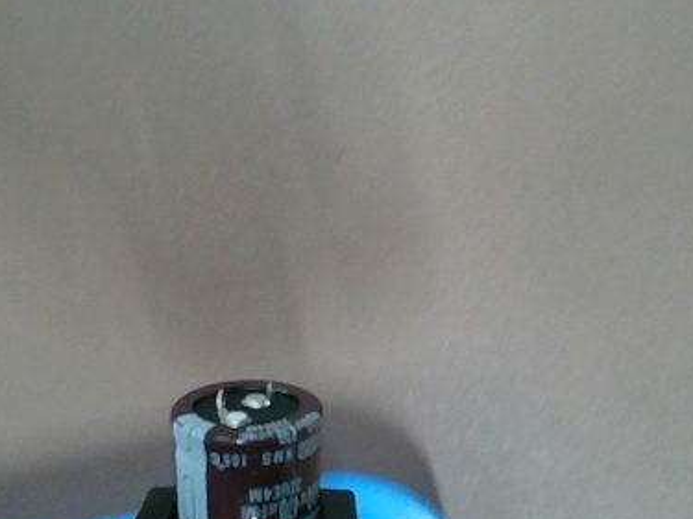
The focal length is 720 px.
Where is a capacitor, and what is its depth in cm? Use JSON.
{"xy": [248, 510], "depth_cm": 13.4}
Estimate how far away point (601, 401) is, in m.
0.220
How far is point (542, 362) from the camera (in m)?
0.220
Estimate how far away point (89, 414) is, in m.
0.237
